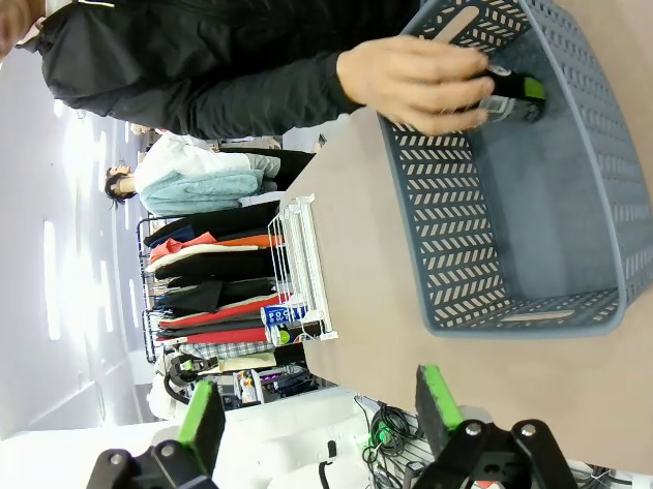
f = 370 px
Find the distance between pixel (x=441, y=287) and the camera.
It's about 14.8 inches away.
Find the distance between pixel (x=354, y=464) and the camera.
It's about 38.5 inches away.
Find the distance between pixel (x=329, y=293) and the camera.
It's about 41.6 inches away.
